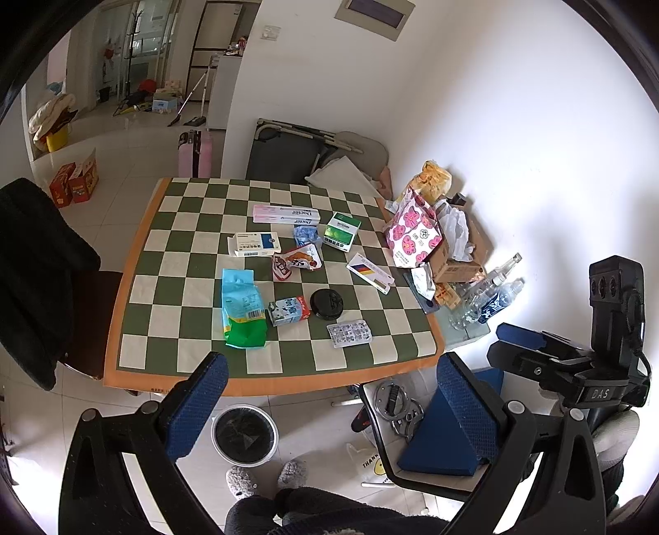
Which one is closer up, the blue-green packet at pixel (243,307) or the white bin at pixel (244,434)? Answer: The blue-green packet.
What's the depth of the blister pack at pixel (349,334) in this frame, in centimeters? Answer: 61.4 centimeters.
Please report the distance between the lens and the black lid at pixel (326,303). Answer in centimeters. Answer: 63.4 centimeters.
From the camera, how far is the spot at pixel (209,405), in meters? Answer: 0.088 meters.
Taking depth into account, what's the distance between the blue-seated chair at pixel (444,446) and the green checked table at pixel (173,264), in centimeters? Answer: 96.1 centimeters.
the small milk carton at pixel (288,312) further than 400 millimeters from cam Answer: Yes.
